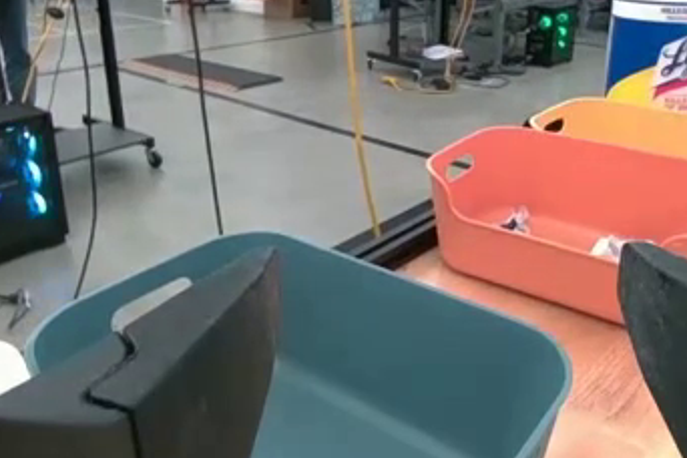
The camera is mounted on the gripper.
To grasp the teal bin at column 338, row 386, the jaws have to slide left.
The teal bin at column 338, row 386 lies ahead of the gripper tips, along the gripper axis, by 18.4 centimeters.
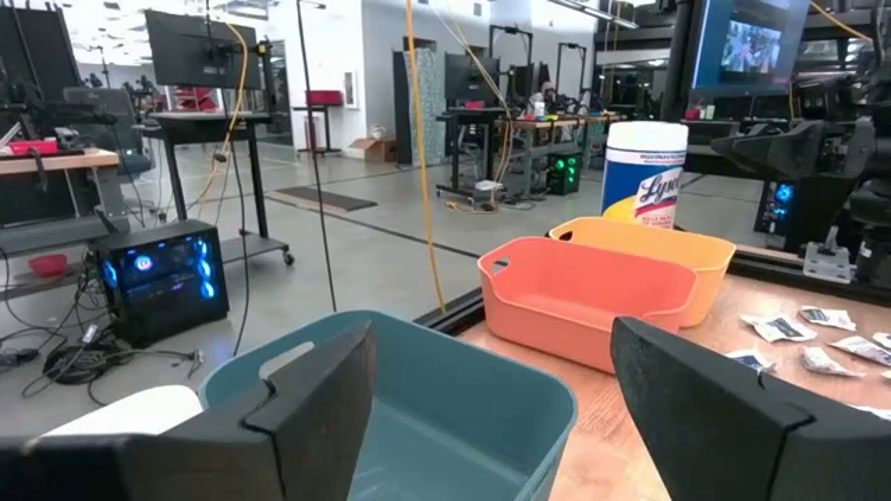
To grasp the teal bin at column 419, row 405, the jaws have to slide left.
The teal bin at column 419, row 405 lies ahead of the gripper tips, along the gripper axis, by 18.9 centimeters.
